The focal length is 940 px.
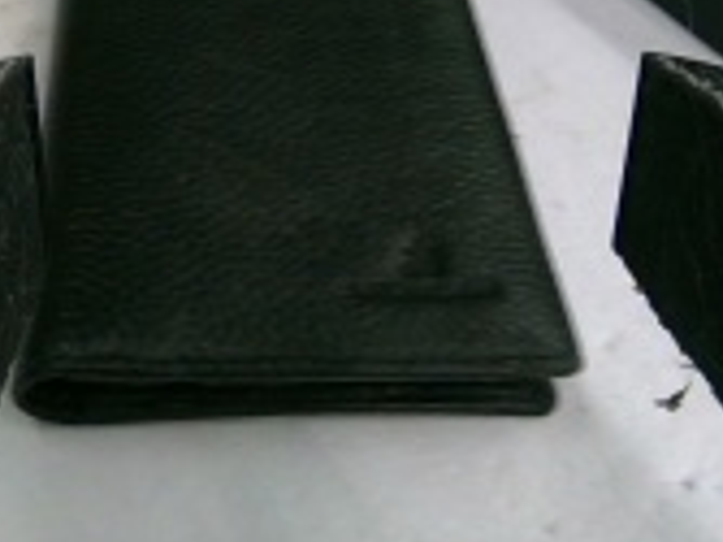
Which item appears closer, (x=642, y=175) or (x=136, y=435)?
(x=642, y=175)

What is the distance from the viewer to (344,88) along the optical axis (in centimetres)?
18.8

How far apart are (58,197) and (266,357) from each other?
0.154 ft

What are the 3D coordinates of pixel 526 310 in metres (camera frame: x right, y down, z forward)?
(0.027, 0.006, 0.165)

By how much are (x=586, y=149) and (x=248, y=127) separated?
0.08 metres

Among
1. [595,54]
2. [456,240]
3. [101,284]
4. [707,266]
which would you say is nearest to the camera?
[707,266]

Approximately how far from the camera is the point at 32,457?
15.2 centimetres

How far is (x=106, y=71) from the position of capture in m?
0.18

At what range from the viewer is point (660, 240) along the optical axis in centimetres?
10.6

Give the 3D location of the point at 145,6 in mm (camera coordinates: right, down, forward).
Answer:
(-45, -56, 190)

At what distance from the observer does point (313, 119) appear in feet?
0.59

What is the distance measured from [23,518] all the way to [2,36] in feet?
0.37

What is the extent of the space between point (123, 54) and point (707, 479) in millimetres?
133

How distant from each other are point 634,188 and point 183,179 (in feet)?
0.27

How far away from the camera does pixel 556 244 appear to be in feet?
0.65

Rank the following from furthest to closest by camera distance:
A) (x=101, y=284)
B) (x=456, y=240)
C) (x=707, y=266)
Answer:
(x=456, y=240)
(x=101, y=284)
(x=707, y=266)

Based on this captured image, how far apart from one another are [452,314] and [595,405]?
0.04 meters

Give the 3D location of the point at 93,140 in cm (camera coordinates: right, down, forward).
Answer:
(-4.9, -2.4, 16.7)

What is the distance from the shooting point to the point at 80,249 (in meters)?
0.15

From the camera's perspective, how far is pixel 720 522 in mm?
171

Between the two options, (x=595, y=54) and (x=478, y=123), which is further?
(x=595, y=54)

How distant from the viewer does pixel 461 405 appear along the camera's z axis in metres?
0.17

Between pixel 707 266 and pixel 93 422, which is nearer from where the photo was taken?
pixel 707 266
